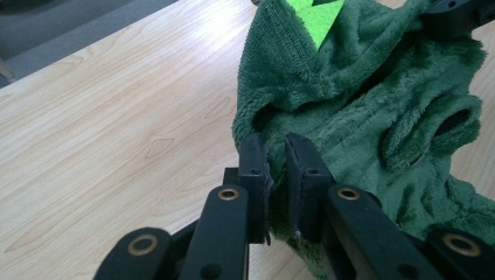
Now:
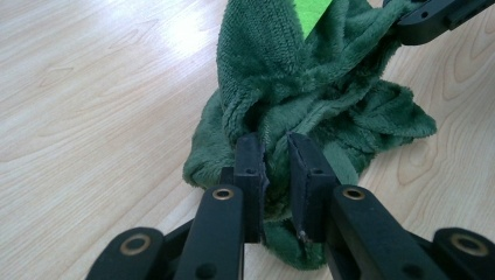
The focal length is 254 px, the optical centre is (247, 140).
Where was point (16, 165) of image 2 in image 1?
hidden
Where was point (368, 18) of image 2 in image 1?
moved
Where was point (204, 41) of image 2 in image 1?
hidden
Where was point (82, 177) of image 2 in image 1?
hidden
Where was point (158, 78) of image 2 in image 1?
hidden
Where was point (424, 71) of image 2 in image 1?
out of view
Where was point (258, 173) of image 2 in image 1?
on the gripper
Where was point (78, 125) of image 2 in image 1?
[187, 207]
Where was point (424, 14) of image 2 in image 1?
moved
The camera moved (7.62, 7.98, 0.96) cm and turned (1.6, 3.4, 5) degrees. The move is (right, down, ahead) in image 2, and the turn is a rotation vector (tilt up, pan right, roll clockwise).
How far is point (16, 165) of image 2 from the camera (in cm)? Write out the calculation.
Match in image 1: hidden, so can't triangulate
Depth by eye ≈ 18.3 cm
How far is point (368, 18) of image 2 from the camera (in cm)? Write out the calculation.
Match in image 1: it moved, so can't triangulate
Depth by eye ≈ 13.0 cm
